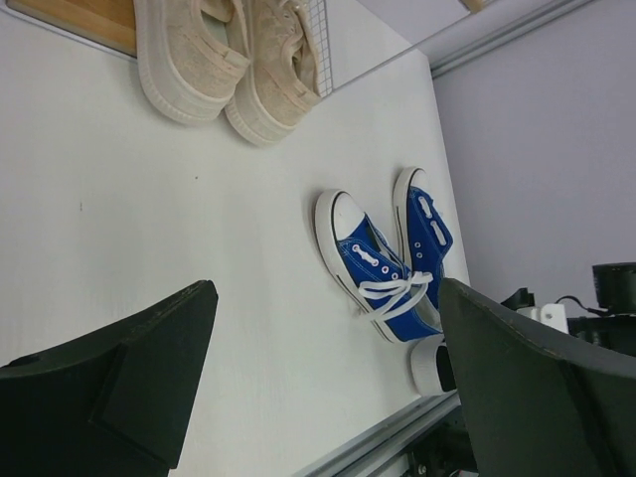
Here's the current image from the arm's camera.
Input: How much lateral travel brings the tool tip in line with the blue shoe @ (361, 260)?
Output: Right by 4.5 cm.
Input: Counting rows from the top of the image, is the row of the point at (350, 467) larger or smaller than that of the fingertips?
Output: Larger.
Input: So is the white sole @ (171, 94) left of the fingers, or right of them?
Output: Left.
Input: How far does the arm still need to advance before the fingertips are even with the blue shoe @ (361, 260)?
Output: About 21.6 cm.
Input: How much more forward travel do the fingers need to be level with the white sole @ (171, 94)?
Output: About 23.4 cm.
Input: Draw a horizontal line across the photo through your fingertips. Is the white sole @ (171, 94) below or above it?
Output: Above.
